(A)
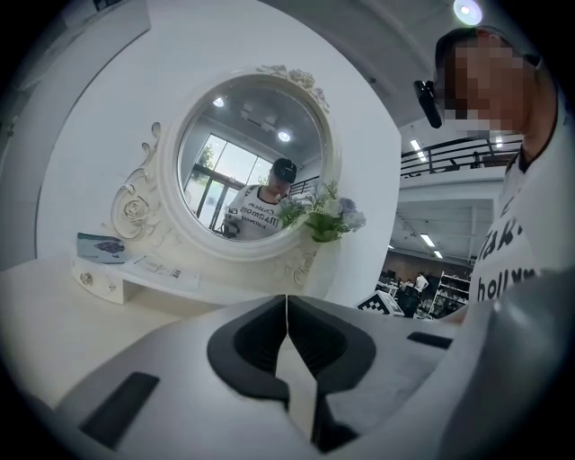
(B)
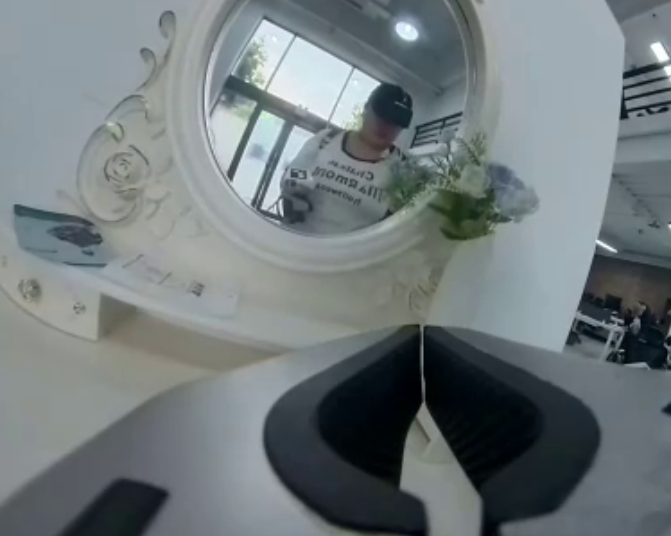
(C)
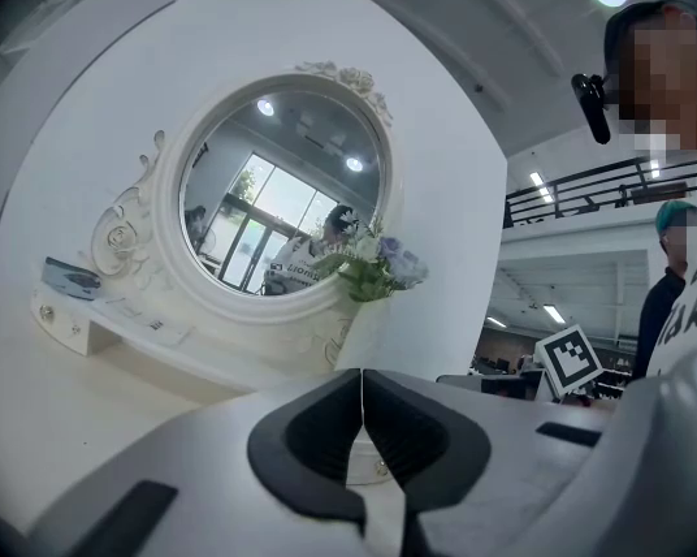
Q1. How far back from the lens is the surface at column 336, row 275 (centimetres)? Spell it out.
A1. forty-one centimetres

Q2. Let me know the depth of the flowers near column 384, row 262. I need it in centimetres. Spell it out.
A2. thirty-one centimetres

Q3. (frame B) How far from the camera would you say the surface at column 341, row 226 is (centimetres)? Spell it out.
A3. forty-four centimetres

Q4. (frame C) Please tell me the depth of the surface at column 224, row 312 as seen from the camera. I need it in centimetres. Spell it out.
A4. thirty-three centimetres

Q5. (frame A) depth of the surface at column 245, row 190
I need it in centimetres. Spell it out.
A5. thirty-eight centimetres

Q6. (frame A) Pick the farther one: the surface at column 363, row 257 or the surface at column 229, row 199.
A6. the surface at column 363, row 257

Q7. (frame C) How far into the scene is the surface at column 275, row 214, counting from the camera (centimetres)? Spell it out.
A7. forty-one centimetres

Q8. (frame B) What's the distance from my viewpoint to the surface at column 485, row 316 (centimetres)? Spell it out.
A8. fifty-five centimetres

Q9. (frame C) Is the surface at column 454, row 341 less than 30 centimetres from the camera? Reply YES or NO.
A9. NO

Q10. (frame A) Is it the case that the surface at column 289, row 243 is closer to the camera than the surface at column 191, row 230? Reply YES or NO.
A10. NO

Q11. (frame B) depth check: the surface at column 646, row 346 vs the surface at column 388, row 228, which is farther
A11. the surface at column 646, row 346

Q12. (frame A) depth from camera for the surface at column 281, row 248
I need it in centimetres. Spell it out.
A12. thirty-eight centimetres

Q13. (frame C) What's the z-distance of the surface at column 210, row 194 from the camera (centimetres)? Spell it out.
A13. thirty-five centimetres

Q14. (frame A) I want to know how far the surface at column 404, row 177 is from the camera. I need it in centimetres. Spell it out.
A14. two hundred thirty-seven centimetres

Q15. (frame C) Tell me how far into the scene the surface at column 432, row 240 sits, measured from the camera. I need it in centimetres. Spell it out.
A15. fifty-five centimetres

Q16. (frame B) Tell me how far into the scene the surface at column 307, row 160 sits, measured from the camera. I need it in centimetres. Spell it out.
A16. forty-one centimetres

